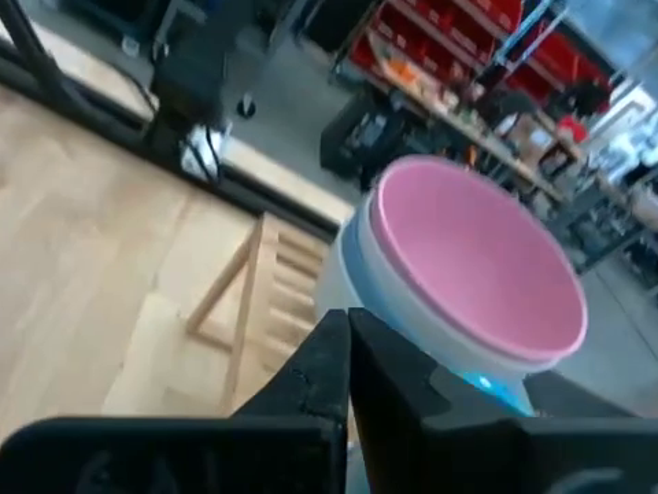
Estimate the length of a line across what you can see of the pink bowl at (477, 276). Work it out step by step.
True size: about 14.5 cm
Edges: (381, 181), (581, 341)
Apparent size = sqrt((581 - 381)^2 + (341 - 181)^2) = 256 px
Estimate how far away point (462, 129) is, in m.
2.88
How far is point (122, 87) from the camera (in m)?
0.69
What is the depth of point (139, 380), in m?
0.40
